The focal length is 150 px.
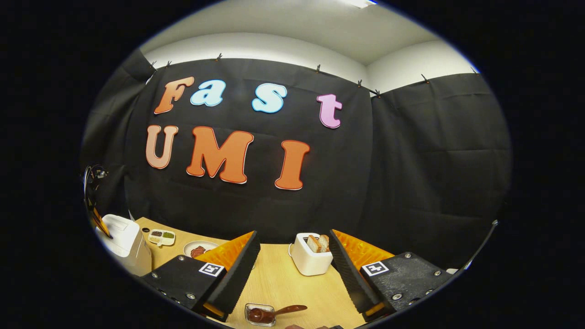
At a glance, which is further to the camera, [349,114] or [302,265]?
[349,114]

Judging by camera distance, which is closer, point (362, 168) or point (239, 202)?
point (239, 202)

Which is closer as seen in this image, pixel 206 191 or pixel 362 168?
pixel 206 191

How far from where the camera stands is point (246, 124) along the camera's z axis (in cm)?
74.0

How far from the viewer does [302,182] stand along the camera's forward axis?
2.689 ft

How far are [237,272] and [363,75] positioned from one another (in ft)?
6.322

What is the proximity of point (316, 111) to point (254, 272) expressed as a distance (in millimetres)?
1009

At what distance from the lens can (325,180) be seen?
2.783 ft

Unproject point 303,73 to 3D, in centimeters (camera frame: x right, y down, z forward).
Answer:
(7.2, -73.5, 80.6)

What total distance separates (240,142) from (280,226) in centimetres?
59.4

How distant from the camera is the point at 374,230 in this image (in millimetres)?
719

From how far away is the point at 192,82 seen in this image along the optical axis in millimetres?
641

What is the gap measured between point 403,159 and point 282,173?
716 mm

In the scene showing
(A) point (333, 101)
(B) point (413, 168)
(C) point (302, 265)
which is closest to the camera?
(C) point (302, 265)

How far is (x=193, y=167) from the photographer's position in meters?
0.687

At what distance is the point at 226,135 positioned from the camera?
718 millimetres

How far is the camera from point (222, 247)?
3.97 inches

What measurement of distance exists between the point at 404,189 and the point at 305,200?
0.587 metres

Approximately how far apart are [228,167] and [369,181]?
88.5 cm

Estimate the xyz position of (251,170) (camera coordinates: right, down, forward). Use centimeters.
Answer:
(-22.2, 1.7, 75.9)

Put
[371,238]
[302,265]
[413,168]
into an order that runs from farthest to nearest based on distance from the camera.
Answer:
[371,238] → [413,168] → [302,265]

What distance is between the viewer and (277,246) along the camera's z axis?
710 millimetres

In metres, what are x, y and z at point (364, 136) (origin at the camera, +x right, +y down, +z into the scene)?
(0.493, -0.243, 0.908)
